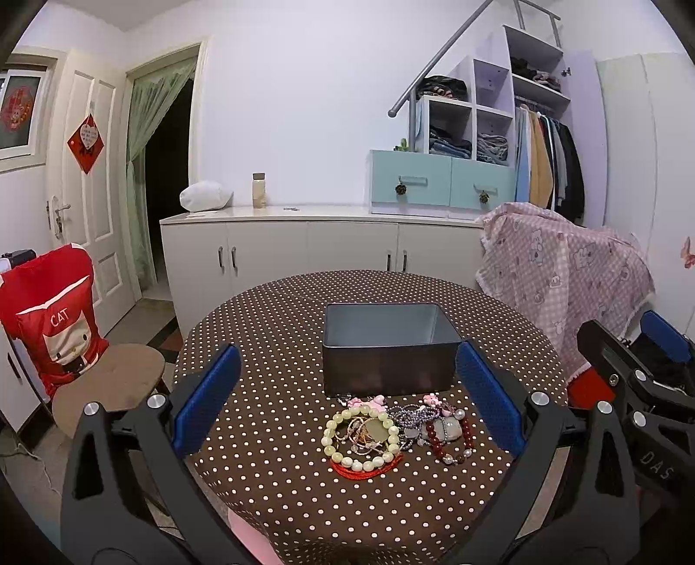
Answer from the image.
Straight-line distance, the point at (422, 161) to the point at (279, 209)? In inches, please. ~28.4 inches
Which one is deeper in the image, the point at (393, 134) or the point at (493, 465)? The point at (393, 134) is the more distant one.
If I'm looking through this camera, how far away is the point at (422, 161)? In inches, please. About 42.9 inches.
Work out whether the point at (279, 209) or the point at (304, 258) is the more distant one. My answer is the point at (279, 209).
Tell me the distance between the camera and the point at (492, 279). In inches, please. Roughly 43.0 inches from the viewpoint.
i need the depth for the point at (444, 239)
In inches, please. I'd say 43.4 inches.
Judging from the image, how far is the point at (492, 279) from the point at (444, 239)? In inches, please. It's about 11.7 inches.
